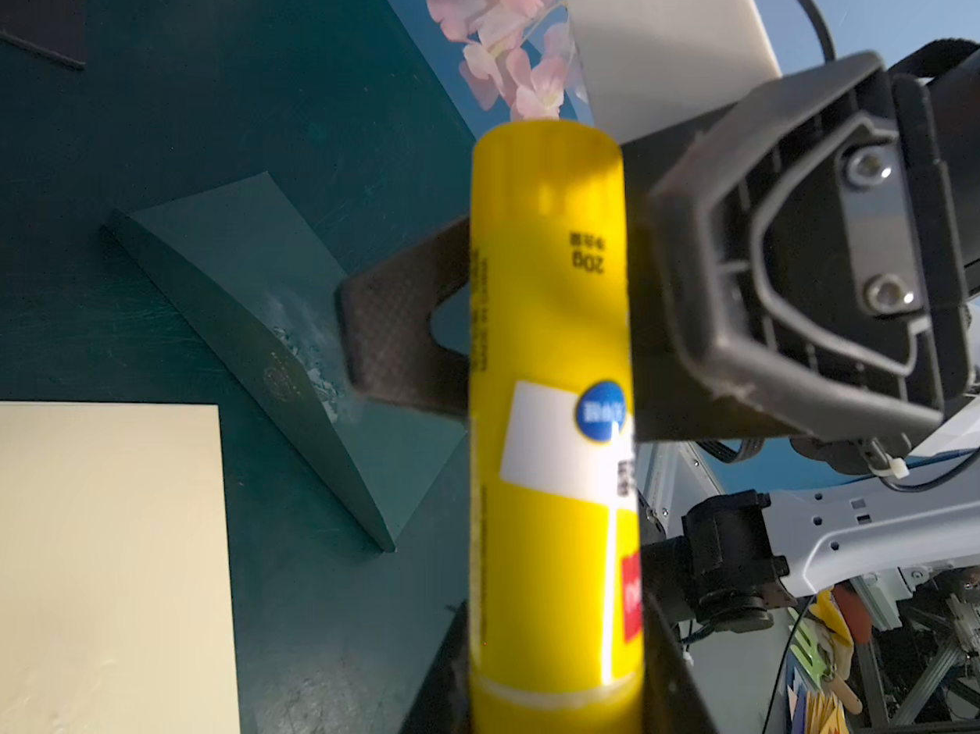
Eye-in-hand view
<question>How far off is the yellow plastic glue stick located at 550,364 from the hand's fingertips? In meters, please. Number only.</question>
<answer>0.046</answer>
